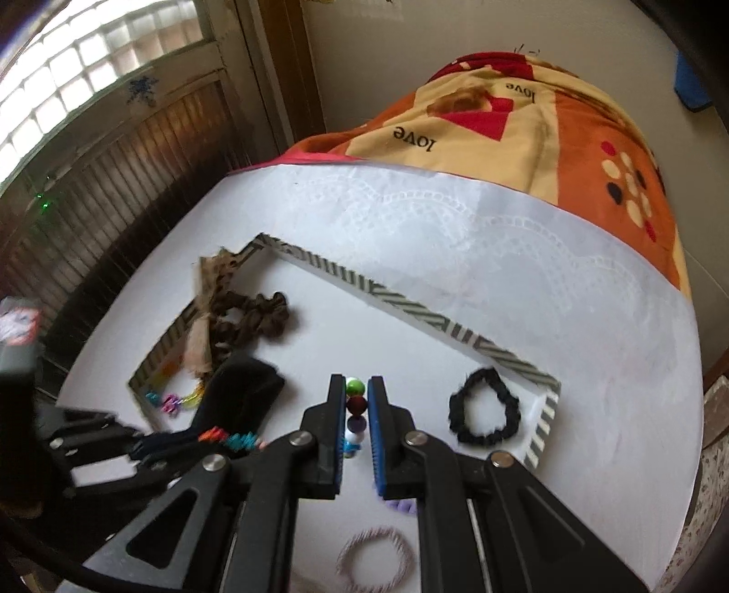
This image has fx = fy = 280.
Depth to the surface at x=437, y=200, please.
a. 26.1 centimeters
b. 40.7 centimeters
a
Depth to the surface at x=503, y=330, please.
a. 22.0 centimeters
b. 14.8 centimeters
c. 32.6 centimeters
a
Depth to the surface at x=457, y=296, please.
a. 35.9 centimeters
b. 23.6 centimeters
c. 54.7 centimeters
b
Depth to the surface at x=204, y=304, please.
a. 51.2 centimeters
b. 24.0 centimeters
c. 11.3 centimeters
b
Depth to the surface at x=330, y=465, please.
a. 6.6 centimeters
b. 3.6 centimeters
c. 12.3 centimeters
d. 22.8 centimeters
a
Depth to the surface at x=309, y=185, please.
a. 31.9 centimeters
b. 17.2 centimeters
a
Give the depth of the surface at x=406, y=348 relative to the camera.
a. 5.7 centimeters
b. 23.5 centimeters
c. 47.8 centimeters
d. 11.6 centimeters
b
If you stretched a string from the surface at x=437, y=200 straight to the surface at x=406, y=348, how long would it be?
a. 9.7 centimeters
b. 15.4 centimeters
b
